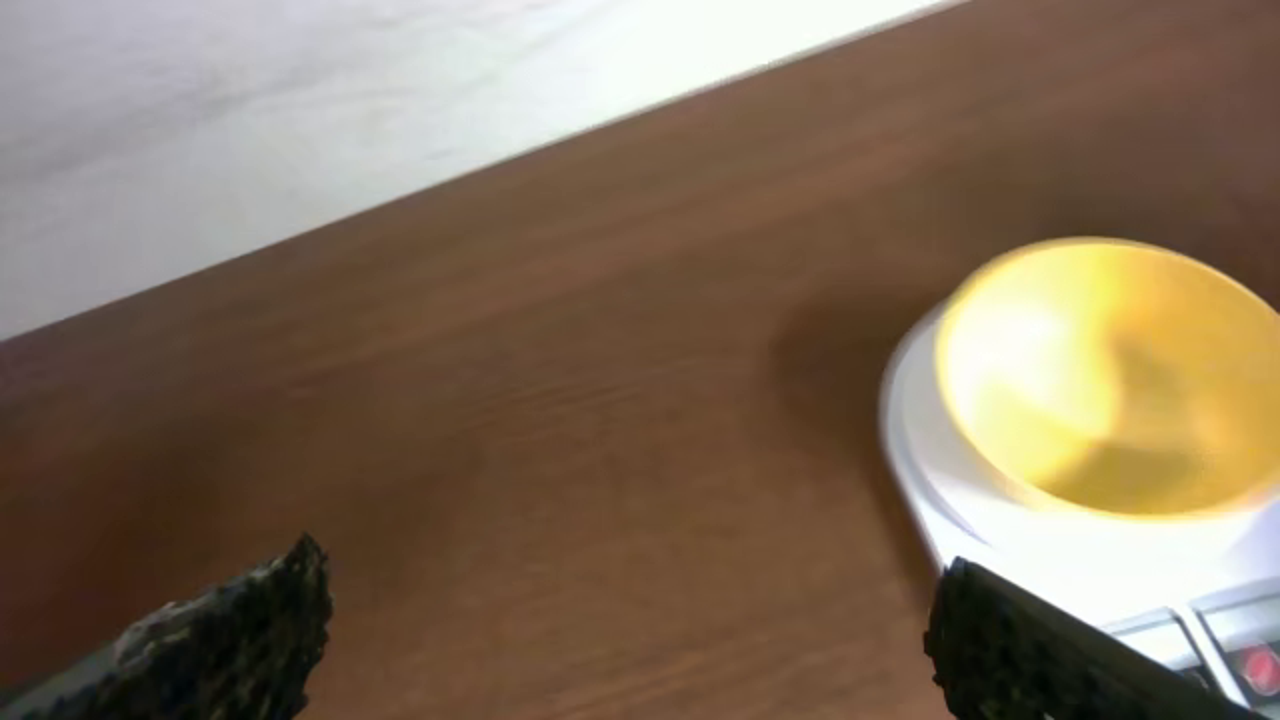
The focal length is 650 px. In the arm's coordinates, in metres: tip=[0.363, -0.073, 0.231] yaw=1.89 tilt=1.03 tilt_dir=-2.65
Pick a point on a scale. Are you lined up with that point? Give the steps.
Scale: at (1185, 601)
Spot straight below the gripper: (775, 701)
Offset right in the picture ≈ 0.164 m
Offset up in the picture ≈ 0.032 m
Picture right, in the arm's axes = (cos(yaw), sin(yaw)) = (cos(1.89), sin(1.89)) = (-0.314, 0.949)
Picture up, in the arm's axes = (-sin(yaw), cos(yaw)) = (-0.949, -0.314)
Move = offset right × picture right + offset up × picture up = 0.164 × (-0.314, 0.949) + 0.032 × (-0.949, -0.314) = (-0.082, 0.146) m
Target = tip + move = (0.363, -0.073) + (-0.082, 0.146) = (0.281, 0.073) m
Length of the move = √((-0.082)² + 0.146²) = 0.167 m
Lined up (within 0.02 m)? 0.167 ≥ 0.02, so no
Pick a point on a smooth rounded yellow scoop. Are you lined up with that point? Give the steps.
Smooth rounded yellow scoop: at (1109, 347)
Spot straight below the gripper: (775, 701)
Offset right in the picture ≈ 0.165 m
Offset up in the picture ≈ 0.136 m
Picture right, in the arm's axes = (cos(yaw), sin(yaw)) = (cos(1.89), sin(1.89)) = (-0.314, 0.949)
Picture up, in the arm's axes = (-sin(yaw), cos(yaw)) = (-0.949, -0.314)
Move = offset right × picture right + offset up × picture up = 0.165 × (-0.314, 0.949) + 0.136 × (-0.949, -0.314) = (-0.181, 0.114) m
Target = tip + move = (0.363, -0.073) + (-0.181, 0.114) = (0.182, 0.041) m
Length of the move = √((-0.181)² + 0.114²) = 0.214 m
Lined up (within 0.02 m)? 0.214 ≥ 0.02, so no
